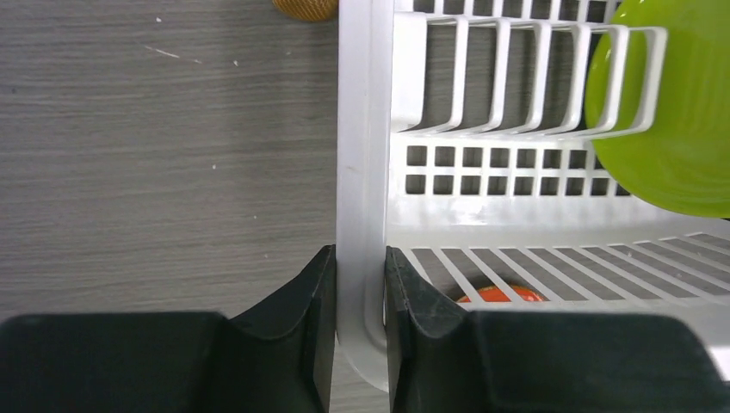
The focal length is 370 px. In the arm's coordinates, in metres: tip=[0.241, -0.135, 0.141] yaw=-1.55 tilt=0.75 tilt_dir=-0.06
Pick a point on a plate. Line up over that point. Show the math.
Plate: pixel (667, 163)
Going straight down, the gripper lands at: (357, 253)
Error right in the picture ≈ 0.184 m
Error up in the picture ≈ 0.035 m
Picture right, in the arm's axes = (cos(yaw), sin(yaw)) = (cos(-1.55), sin(-1.55)) = (0.021, -1.000)
Picture up, in the arm's axes = (-sin(yaw), cos(yaw)) = (1.000, 0.021)
Move = error right × picture right + error up × picture up = 0.184 × (0.021, -1.000) + 0.035 × (1.000, 0.021) = (0.039, -0.183) m
New position = tip + move = (0.241, -0.135) + (0.039, -0.183) = (0.280, -0.318) m
Distance to move = √(0.039² + (-0.183)²) = 0.187 m
Lined up before the move (within 0.02 m)? 0.187 ≥ 0.02, so no
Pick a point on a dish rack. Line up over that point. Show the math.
Dish rack: pixel (498, 202)
Going straight down, the gripper lands at: (357, 253)
Error right in the picture ≈ 0.110 m
Error up in the picture ≈ 0.006 m
Picture right, in the arm's axes = (cos(yaw), sin(yaw)) = (cos(-1.55), sin(-1.55)) = (0.021, -1.000)
Picture up, in the arm's axes = (-sin(yaw), cos(yaw)) = (1.000, 0.021)
Move = error right × picture right + error up × picture up = 0.110 × (0.021, -1.000) + 0.006 × (1.000, 0.021) = (0.008, -0.110) m
New position = tip + move = (0.241, -0.135) + (0.008, -0.110) = (0.249, -0.245) m
Distance to move = √(0.008² + (-0.110)²) = 0.110 m
Lined up before the move (within 0.02 m)? 0.110 ≥ 0.02, so no
